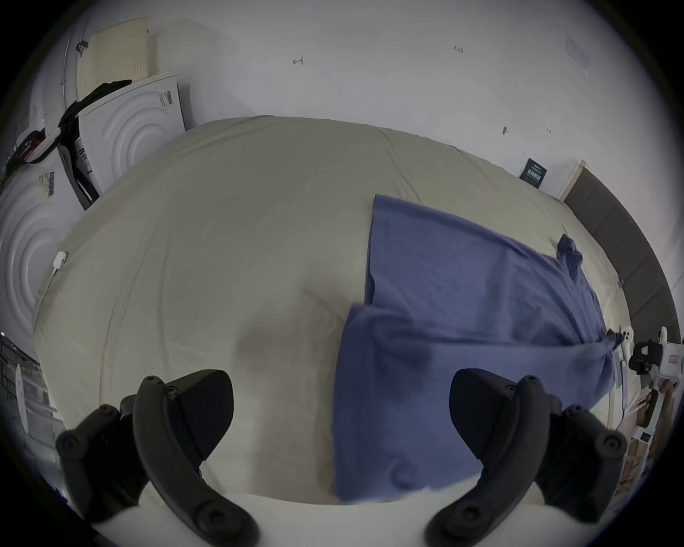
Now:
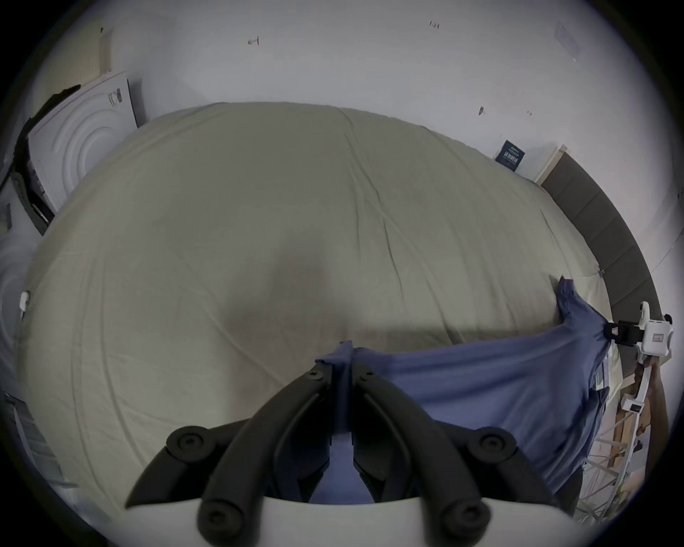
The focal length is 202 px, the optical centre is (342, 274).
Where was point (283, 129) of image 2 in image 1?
[330, 141]
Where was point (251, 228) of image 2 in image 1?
[312, 210]
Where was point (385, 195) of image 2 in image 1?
[423, 197]
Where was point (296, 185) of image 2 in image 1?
[348, 183]
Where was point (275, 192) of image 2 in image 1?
[331, 187]
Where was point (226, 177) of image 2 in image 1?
[284, 173]
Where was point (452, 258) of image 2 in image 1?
[483, 250]
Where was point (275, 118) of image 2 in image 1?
[321, 132]
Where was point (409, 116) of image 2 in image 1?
[439, 137]
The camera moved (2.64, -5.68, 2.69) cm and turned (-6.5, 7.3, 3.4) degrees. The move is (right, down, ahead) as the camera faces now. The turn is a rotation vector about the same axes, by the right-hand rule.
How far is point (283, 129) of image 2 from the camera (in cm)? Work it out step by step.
Same point in image 1: (330, 141)
Lens distortion: too large to triangulate
Estimated depth ≈ 37.3 cm
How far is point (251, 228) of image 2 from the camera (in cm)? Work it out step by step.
Same point in image 1: (312, 210)
Lens distortion: too large to triangulate
Estimated depth ≈ 21.3 cm
